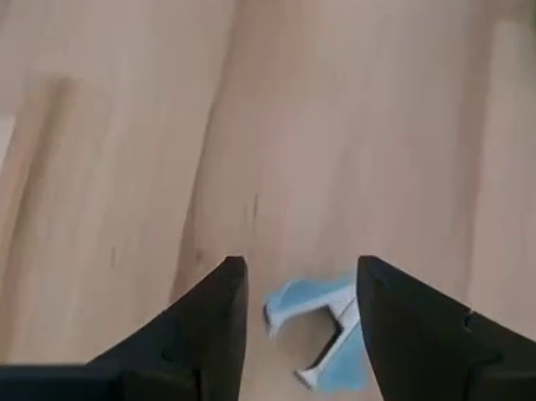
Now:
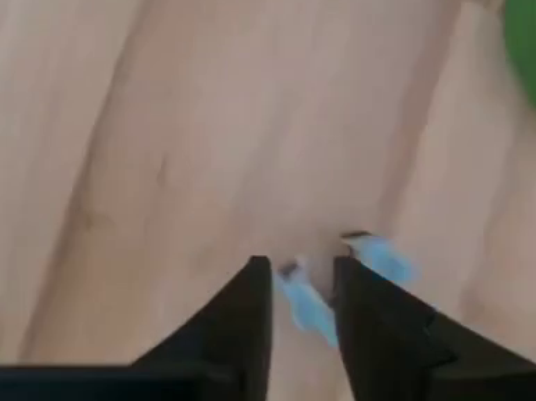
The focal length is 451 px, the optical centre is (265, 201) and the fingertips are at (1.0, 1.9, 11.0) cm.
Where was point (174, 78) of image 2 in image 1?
[255, 133]
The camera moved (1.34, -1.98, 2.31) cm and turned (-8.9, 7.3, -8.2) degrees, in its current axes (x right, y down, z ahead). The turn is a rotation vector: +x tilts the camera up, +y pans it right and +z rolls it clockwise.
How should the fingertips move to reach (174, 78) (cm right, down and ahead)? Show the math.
In image 1: (255, 133)
Lens distortion: small
Without the rotation = (255, 133) rotated by (8.9, -7.3, 8.2) degrees = (211, 53)
Disparity in x = 211 − 174 = 37 px
Pixels from centre = 211 − 265 = -54 px
Depth = (focal length × move right − pixels from centre × move ahead) / disparity = (451 × 1.34 − (-54) × 2.31) / 37 = (604.34 − (-124.74)) / 37 = 729.08 / 37 = 19.7 cm
Right of the camera = (x − centre x) × depth / focal length = (174 − 265) × 19.7 / 451 = -4.0 cm
Down from the camera = (y − centre y) × depth / focal length = (78 − 201) × 19.7 / 451 = -5.4 cm
Offset = (right, down, depth) − fingertips = (-4.0, -5.4, 19.7) − (1.0, 1.9, 11.0) = (-5.0, -7.3, 8.7) cm
Is that point where the fingertips would close? no
